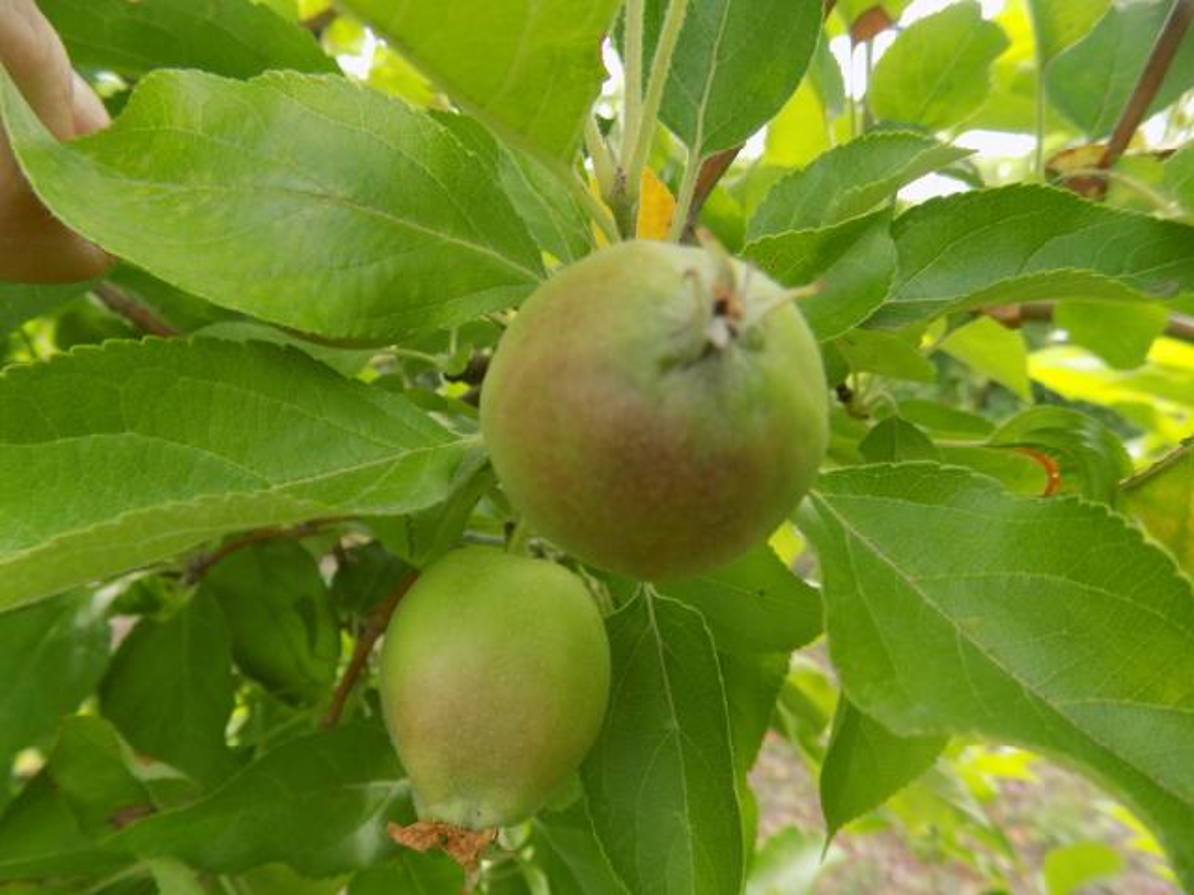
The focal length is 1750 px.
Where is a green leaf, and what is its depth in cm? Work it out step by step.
Location: (290, 810)
Edges: (114, 843), (402, 780)
Span in pixels = √((402 − 114)² + (843 − 780)²) = 295 px
Real span ≈ 4.3 cm
Distance from the camera = focal length × real span ÷ span in pixels = 1750 × 4.3 ÷ 295 = 25.5 cm
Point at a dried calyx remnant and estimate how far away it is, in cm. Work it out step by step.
Location: (446, 841)
Edges: (388, 828), (485, 849)
Span in pixels = √((485 − 388)² + (849 − 828)²) = 99 px
Real span ≈ 1.3 cm
Distance from the camera = focal length × real span ÷ span in pixels = 1750 × 1.3 ÷ 99 = 23.0 cm
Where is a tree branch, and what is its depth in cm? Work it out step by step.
Location: (366, 649)
Edges: (323, 726), (411, 573)
Span in pixels = √((411 − 323)² + (726 − 573)²) = 177 px
Real span ≈ 2.8 cm
Distance from the camera = focal length × real span ÷ span in pixels = 1750 × 2.8 ÷ 177 = 27.7 cm
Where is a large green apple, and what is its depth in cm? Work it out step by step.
Location: (657, 411)
Edges: (485, 440), (821, 381)
Span in pixels = √((821 − 485)² + (440 − 381)²) = 341 px
Real span ≈ 3.5 cm
Distance from the camera = focal length × real span ÷ span in pixels = 1750 × 3.5 ÷ 341 = 18.0 cm
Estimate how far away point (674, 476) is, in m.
0.179
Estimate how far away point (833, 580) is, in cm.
21.1
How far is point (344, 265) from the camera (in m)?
0.209
